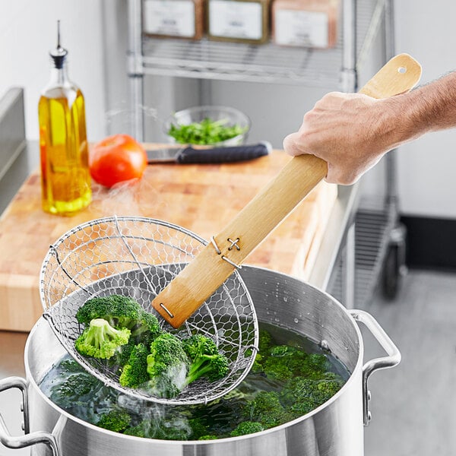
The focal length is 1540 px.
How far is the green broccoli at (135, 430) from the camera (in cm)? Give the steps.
Endpoints: (124, 431), (145, 431)
True size ≈ 2.3 cm
Size in the image = 145 − 124 = 21 px
Distance from the camera = focal length × true size / size in the image = 1540 × 2.3 / 21 = 168.7 cm
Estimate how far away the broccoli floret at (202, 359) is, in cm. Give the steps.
Endpoints: (195, 334), (195, 381)
True size ≈ 5.4 cm
Size in the image = 381 − 334 = 47 px
Distance from the camera = focal length × true size / size in the image = 1540 × 5.4 / 47 = 176.9 cm
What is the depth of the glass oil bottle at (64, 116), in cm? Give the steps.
Endpoints: (58, 20), (67, 214)
True size ≈ 27.7 cm
Size in the image = √((67 − 58)² + (214 − 20)²) = 194 px
Distance from the camera = focal length × true size / size in the image = 1540 × 27.7 / 194 = 219.9 cm
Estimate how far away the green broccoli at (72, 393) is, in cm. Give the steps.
Endpoints: (57, 404), (94, 377)
True size ≈ 5.3 cm
Size in the image = √((94 − 57)² + (404 − 377)²) = 46 px
Distance from the camera = focal length × true size / size in the image = 1540 × 5.3 / 46 = 177.4 cm
